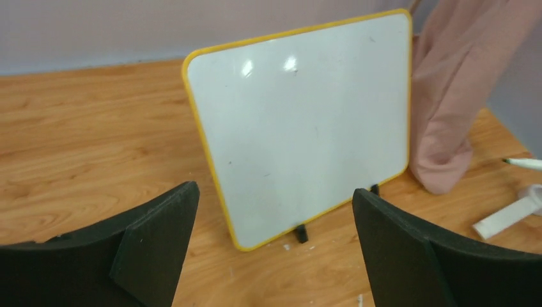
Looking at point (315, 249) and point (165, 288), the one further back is point (315, 249).
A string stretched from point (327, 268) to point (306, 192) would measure 0.126 metres.
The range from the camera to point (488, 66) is 0.381 metres.
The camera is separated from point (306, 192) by 0.413 metres.
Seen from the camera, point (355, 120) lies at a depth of 0.419 metres.
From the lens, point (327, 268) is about 0.427 metres away.
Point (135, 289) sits 0.084 metres from the camera.
